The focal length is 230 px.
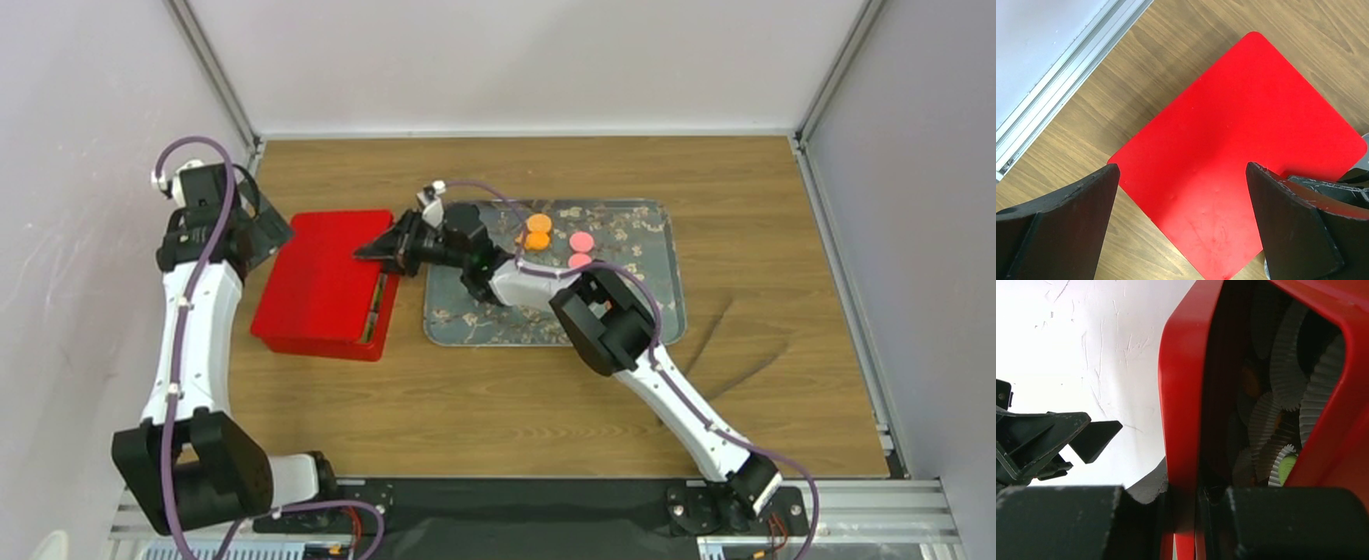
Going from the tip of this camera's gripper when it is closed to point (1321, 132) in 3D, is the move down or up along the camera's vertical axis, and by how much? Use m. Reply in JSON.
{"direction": "up", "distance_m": 0.026}

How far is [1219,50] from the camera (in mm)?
339

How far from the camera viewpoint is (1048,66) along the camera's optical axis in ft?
1.119

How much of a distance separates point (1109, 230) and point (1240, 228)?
0.195 metres

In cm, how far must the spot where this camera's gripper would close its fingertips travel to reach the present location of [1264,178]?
5.4

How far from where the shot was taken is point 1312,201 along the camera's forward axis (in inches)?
3.28

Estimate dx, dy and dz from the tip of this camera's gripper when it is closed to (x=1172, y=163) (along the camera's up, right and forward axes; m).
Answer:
(-0.009, -0.012, 0.118)

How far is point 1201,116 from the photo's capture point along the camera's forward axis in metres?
0.268

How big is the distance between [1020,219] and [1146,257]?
0.329 m

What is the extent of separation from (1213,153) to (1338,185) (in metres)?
0.139

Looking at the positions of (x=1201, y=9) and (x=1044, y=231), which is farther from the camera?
(x=1201, y=9)

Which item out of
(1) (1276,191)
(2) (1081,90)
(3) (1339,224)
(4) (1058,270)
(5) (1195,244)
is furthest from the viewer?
(2) (1081,90)

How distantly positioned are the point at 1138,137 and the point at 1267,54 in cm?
18.0

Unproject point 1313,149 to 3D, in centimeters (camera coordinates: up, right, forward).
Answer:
(-1.1, 15.1, 26.6)

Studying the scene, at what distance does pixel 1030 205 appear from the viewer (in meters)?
0.084

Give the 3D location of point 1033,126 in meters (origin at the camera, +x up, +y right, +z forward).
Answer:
(0.019, -0.223, 0.335)

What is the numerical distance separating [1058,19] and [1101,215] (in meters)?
0.282

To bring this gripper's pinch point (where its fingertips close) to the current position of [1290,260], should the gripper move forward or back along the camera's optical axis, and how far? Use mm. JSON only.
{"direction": "back", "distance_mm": 61}

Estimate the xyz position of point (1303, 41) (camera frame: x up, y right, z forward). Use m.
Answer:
(0.154, 0.187, 0.357)

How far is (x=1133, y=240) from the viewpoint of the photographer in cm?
34.6

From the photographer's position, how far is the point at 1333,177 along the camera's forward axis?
0.831ft

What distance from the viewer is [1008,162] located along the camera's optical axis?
333 millimetres

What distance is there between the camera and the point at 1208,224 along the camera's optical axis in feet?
0.871

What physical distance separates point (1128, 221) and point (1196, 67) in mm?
251

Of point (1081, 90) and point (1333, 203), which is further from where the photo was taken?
point (1081, 90)

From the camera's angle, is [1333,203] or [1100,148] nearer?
[1333,203]

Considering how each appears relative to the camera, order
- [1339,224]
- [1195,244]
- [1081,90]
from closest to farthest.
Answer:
[1339,224]
[1195,244]
[1081,90]
